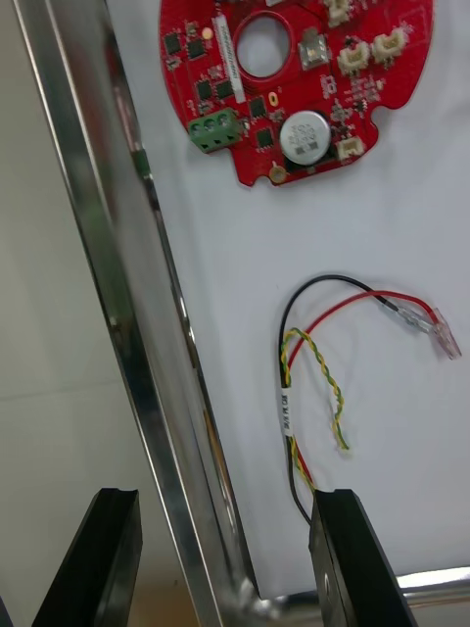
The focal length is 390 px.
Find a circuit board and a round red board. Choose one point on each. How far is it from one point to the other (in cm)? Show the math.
Circuit board: at (332, 76), depth ≈ 13.0 cm
Round red board: at (348, 105), depth ≈ 13.1 cm
Gap across the image ≈ 1.1 cm
Depth gap = 13.1 - 13.0 = 0.1 cm
Straight-line distance = √(gap across the image² + depth gap²) = √(1.1² + 0.1²) = 1.1 cm
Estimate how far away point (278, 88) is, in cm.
13.5
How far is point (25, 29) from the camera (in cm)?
11.4
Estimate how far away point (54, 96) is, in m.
0.119
